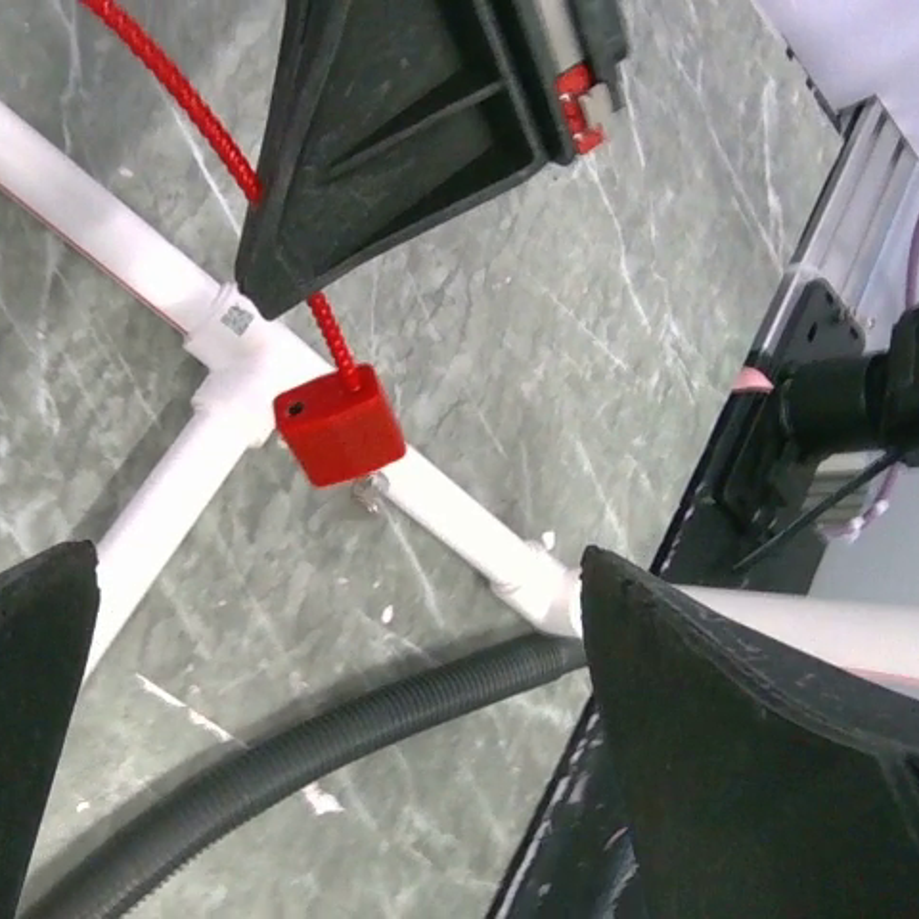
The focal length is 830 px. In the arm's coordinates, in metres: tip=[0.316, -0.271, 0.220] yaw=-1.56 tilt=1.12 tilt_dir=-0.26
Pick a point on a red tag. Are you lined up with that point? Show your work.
Red tag: at (336, 422)
Going straight down, the gripper lands at: (103, 577)
Offset right in the image: about 0.039 m
Offset up in the image: about 0.045 m
Image right, in the arm's axes = (cos(yaw), sin(yaw)) = (cos(-1.56), sin(-1.56)) = (0.011, -1.000)
Image up, in the arm's axes = (-sin(yaw), cos(yaw)) = (1.000, 0.011)
Move = offset right * image right + offset up * image up = 0.039 * (0.011, -1.000) + 0.045 * (1.000, 0.011) = (0.045, -0.039) m
Target = tip + move = (0.316, -0.271) + (0.045, -0.039) = (0.361, -0.310) m
Length of the move = sqrt(0.045^2 + (-0.039)^2) = 0.060 m
Lined up (within 0.02 m)? 0.060 >= 0.02, so no
